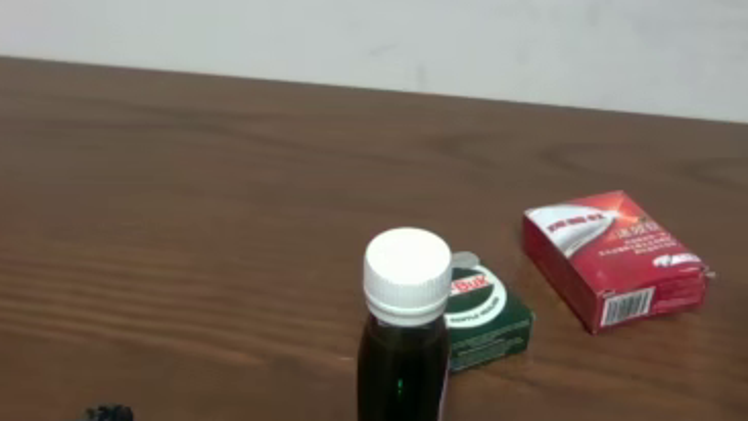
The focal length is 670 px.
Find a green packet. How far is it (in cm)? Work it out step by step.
Pixel: (487, 313)
Opposite edges: (485, 267), (493, 359)
Span in the image = √((493 − 485)² + (359 − 267)²) = 92 px
True span ≈ 4.6 cm
Distance = focal length × true span / span in the image = 670 × 4.6 / 92 = 33.5 cm
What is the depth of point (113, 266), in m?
0.38
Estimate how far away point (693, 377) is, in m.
0.33
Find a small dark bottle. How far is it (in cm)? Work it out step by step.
Pixel: (405, 262)
Opposite edges: (358, 367), (446, 369)
Span in the image = √((446 − 358)² + (369 − 367)²) = 88 px
True span ≈ 3.0 cm
Distance = focal length × true span / span in the image = 670 × 3.0 / 88 = 22.8 cm
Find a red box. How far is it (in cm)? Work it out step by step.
Pixel: (624, 270)
Opposite edges: (545, 275), (678, 242)
Span in the image = √((678 − 545)² + (275 − 242)²) = 137 px
True span ≈ 7.5 cm
Distance = focal length × true span / span in the image = 670 × 7.5 / 137 = 36.7 cm
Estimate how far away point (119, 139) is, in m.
0.51
